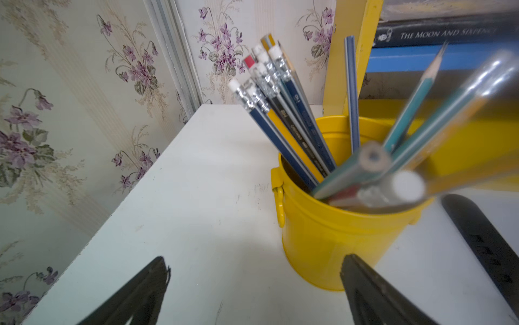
camera to the yellow pencil pot at pixel [323, 239] distance pls

117 mm.

left or right of the jaws: the yellow pencil pot at pixel [323, 239]

Right.

